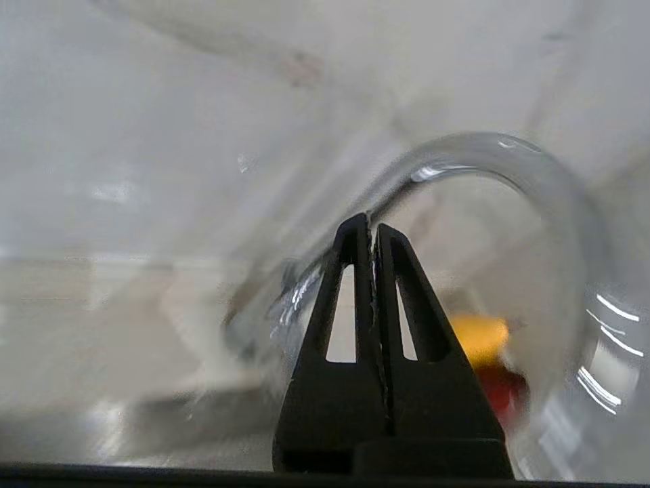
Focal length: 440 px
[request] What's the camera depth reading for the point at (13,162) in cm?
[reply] That's 29.0 cm.
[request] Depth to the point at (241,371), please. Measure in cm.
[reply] Around 44.0 cm.
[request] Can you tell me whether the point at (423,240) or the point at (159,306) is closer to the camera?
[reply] The point at (159,306), it seems.
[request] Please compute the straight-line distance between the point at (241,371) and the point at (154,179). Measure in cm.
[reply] Roughly 20.8 cm.
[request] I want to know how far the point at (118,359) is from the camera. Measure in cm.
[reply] Roughly 37.6 cm.
